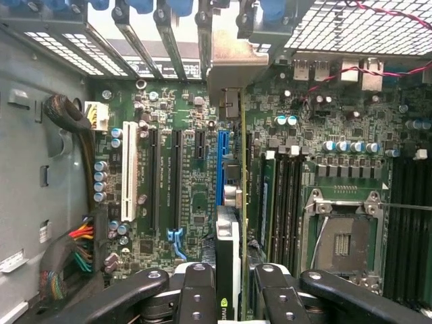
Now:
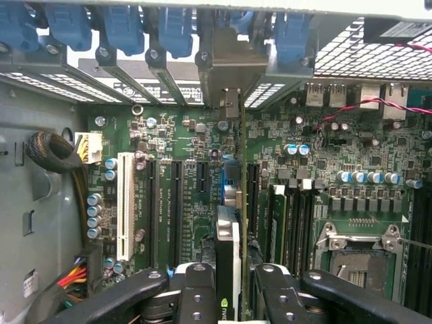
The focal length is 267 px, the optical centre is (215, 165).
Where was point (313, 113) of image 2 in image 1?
[300, 88]
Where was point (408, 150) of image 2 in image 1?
[386, 123]
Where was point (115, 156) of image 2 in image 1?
[120, 127]
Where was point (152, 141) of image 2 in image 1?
[154, 113]
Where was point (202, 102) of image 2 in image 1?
[200, 78]
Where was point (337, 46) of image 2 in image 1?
[315, 15]
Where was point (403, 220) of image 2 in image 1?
[384, 187]
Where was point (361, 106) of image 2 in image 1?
[342, 77]
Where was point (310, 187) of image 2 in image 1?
[297, 153]
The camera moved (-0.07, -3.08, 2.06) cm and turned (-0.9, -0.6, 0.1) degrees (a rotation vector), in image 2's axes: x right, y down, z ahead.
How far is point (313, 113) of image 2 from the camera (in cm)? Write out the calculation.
Same point in image 1: (300, 88)
Lens distortion: small
Corrected for the turn = (300, 88) rotated by (0.9, 0.6, -0.1) degrees = (303, 83)
Disparity in y = 83 - 113 = -30 px
Pixels from centre = 83 - 165 = -82 px
Depth = (focal length · move down - pixels from centre · move ahead) / disparity = (267 · (-3.08) - (-82) · 2.06) / (-30) = (-822.36 - (-168.92)) / (-30) = -653.44 / (-30) = 21.8 cm
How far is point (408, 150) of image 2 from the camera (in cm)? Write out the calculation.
Same point in image 1: (386, 123)
Lens distortion: small
Corrected for the turn = (386, 123) rotated by (0.9, 0.6, -0.1) degrees = (390, 118)
Disparity in y = 118 - 150 = -32 px
Pixels from centre = 118 - 165 = -47 px
Depth = (focal length · move down - pixels from centre · move ahead) / disparity = (267 · (-3.08) - (-47) · 2.06) / (-32) = (-822.36 - (-96.82)) / (-32) = -725.54 / (-32) = 22.7 cm
